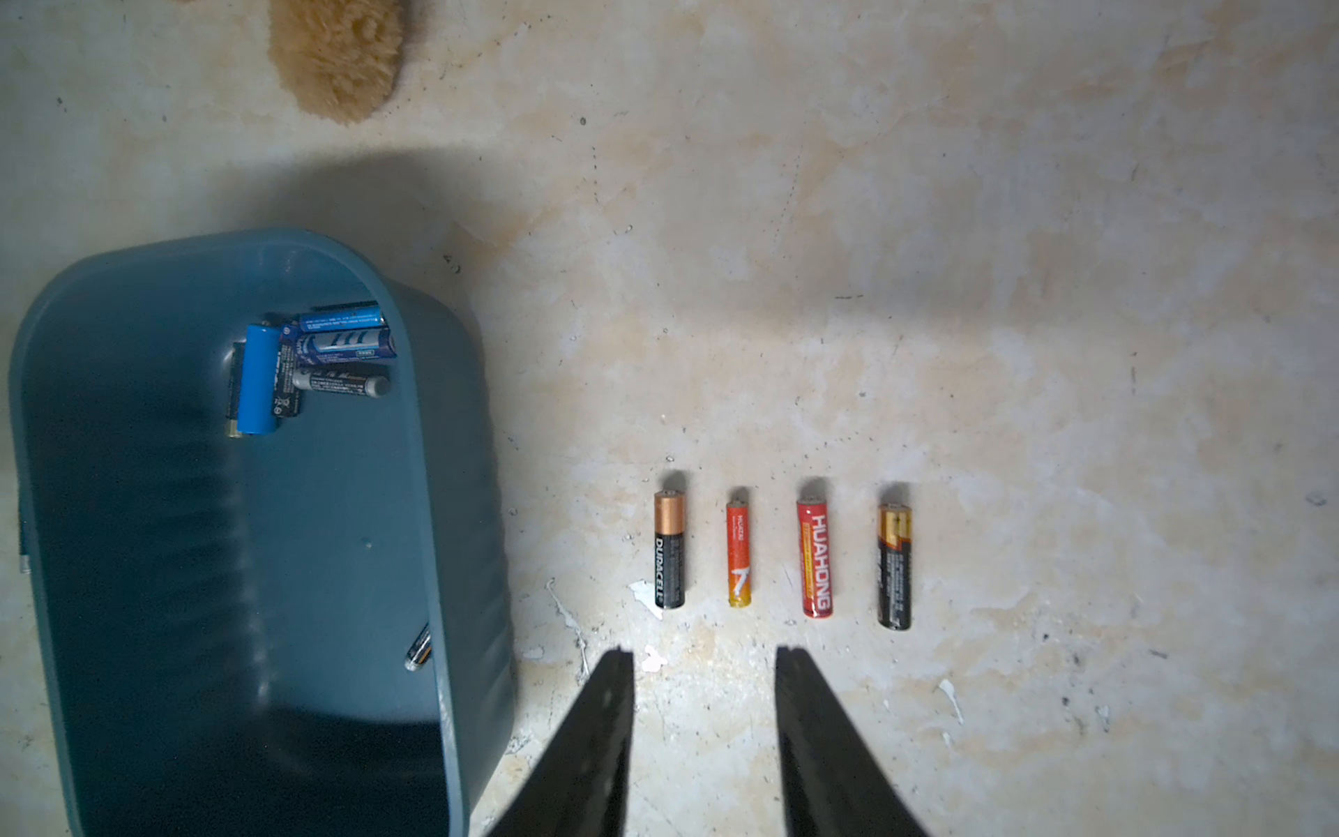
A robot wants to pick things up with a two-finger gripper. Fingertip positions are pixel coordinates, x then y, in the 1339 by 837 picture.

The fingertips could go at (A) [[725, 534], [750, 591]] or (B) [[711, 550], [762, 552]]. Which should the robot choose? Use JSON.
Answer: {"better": "B", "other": "too_narrow"}

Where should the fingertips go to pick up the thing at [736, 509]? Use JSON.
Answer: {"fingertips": [[702, 550], [771, 550]]}

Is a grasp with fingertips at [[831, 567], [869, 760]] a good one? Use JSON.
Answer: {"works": false, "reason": "finger_hits_object"}

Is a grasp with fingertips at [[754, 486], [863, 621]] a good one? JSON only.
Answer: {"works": false, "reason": "slips"}

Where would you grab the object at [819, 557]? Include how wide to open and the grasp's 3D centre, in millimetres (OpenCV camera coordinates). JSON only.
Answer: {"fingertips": [[774, 554], [852, 553]], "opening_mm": 34, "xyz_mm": [60, 60, 212]}

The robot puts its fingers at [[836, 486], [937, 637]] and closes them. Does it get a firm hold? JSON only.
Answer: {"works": false, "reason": "slips"}

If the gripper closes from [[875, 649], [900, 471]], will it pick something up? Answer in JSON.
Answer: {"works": true}

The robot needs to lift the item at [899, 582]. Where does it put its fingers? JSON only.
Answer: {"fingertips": [[849, 560], [930, 563]]}

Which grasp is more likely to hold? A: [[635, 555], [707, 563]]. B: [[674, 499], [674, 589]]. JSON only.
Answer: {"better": "A", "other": "too_narrow"}

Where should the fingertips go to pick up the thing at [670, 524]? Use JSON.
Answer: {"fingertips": [[635, 543], [706, 545]]}

